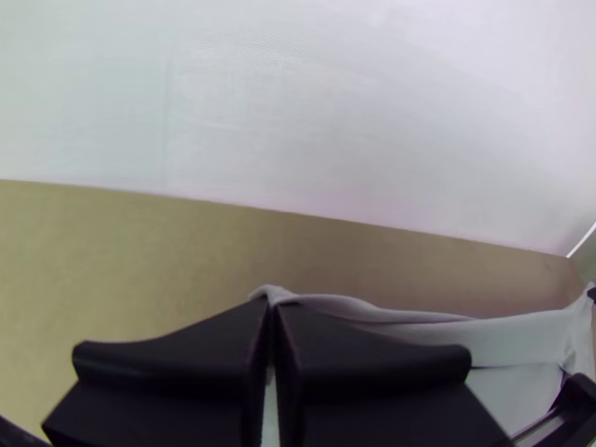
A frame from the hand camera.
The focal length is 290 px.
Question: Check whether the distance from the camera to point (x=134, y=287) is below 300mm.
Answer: Yep.

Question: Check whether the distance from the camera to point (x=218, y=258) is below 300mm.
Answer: Yep.

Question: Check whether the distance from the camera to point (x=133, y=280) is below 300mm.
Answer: Yep.

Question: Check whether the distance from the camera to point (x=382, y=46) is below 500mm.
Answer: Yep.

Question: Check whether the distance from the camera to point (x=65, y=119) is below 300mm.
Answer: Yep.

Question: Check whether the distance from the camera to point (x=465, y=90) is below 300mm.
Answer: Yep.

